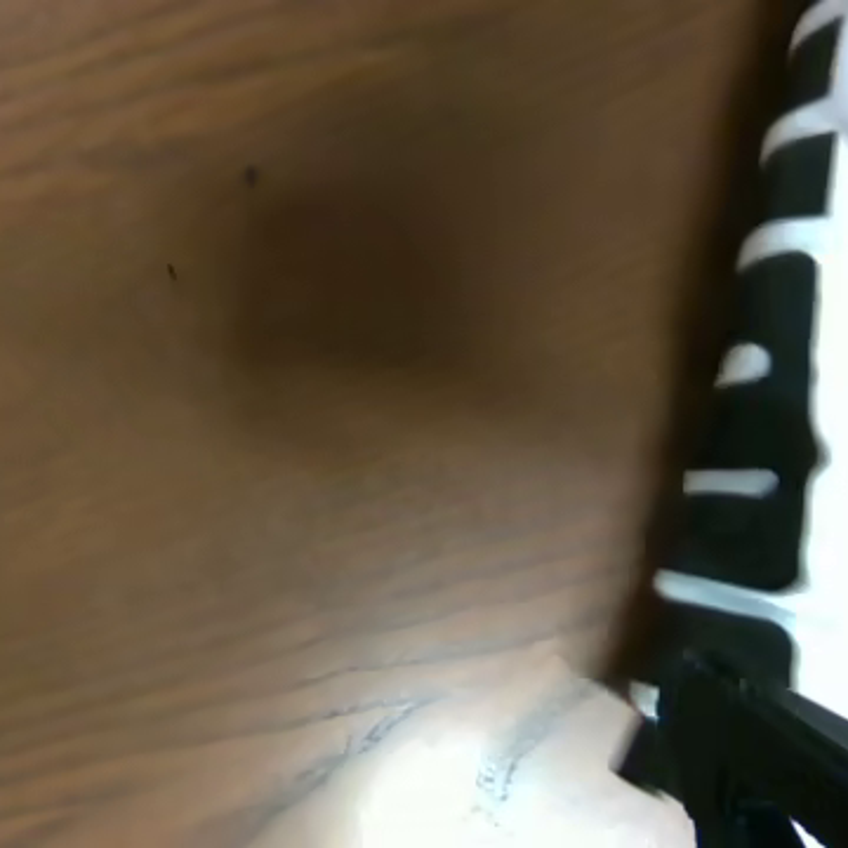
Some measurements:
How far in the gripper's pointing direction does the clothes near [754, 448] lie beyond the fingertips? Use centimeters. about 10.4 centimeters
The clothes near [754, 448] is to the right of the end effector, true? yes
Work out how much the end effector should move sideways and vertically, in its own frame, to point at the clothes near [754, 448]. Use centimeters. right by 11.6 centimeters / down by 2.0 centimeters
